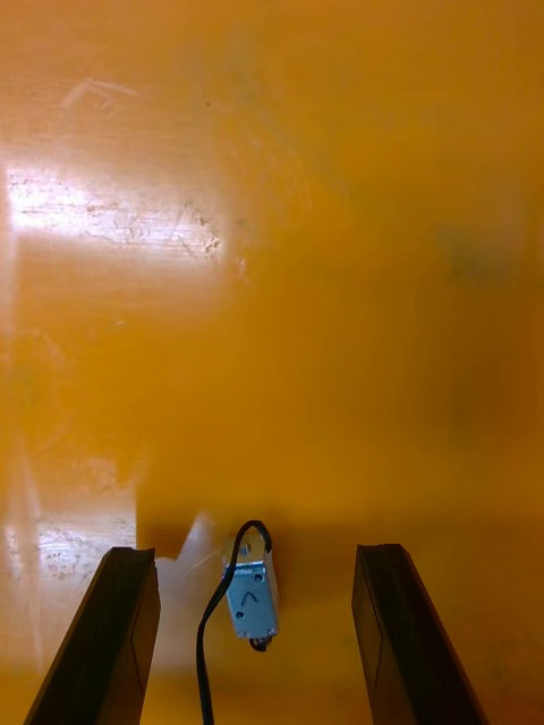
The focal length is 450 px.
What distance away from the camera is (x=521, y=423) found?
101mm

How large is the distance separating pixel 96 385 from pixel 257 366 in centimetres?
3.6

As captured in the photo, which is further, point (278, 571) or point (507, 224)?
point (278, 571)

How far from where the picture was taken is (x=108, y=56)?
83mm

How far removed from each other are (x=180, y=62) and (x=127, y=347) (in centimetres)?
5.7

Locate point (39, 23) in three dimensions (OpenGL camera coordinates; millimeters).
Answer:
(-41, 61, -82)

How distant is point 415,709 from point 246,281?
0.078 metres

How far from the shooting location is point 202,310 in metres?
0.095

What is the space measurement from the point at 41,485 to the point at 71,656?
1.67 inches

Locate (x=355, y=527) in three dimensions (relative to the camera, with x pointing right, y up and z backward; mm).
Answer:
(23, -43, -107)

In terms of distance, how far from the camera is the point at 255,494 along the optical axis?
0.106 metres

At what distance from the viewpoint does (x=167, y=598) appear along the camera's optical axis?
0.113m

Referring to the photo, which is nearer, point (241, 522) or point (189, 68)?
point (189, 68)

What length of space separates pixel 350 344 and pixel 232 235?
0.034 m

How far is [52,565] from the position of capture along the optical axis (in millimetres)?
111

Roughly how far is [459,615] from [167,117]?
13.6cm

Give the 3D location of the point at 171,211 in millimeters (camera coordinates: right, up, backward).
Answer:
(-18, 28, -90)

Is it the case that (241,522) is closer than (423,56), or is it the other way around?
(423,56)

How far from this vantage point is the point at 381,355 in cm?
9.7

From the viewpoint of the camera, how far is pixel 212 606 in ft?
0.367

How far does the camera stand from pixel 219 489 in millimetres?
105
